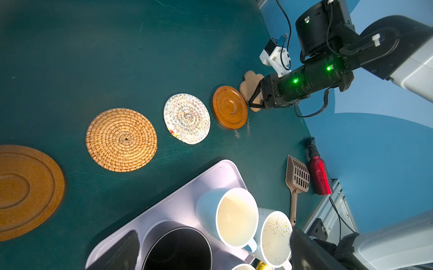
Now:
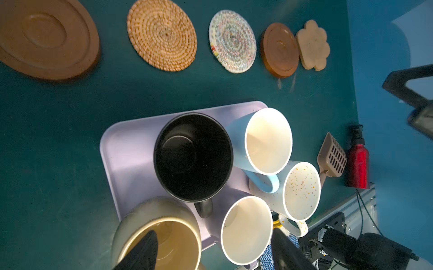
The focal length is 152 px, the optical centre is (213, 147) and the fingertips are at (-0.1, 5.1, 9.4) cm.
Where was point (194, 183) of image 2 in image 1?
out of view
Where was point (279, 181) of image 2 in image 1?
[255, 242]
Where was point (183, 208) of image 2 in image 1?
out of view
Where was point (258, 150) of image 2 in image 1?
[231, 217]
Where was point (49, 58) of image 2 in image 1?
[16, 214]
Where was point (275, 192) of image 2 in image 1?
[255, 250]
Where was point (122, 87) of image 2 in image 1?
[94, 205]
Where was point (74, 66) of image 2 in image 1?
[43, 211]
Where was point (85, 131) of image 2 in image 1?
[67, 265]
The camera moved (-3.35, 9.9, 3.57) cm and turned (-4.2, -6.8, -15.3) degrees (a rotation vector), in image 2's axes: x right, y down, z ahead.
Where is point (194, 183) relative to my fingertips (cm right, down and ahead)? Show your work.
In image 1: out of view, so can't triangulate
Estimated depth ≈ 20.7 cm
Right of the camera ≈ -2.7 cm
Down from the camera ≈ 4.5 cm
From the fingertips = (right, down, depth) − fingertips = (-2.7, 4.5, 20.7) − (-0.1, 5.1, 9.4) = (-2.6, -0.6, 11.3) cm
Would the fingertips close on that exact spot? no
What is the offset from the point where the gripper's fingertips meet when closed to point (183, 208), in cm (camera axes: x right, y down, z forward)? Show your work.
In image 1: out of view, so can't triangulate
Estimated depth ≈ 18.8 cm
Right of the camera ≈ -3.8 cm
Down from the camera ≈ 7.0 cm
From the fingertips = (right, down, depth) − fingertips = (-3.8, 7.0, 18.8) − (-0.1, 5.1, 9.4) = (-3.7, 1.9, 9.4) cm
Would the fingertips close on that exact spot? no
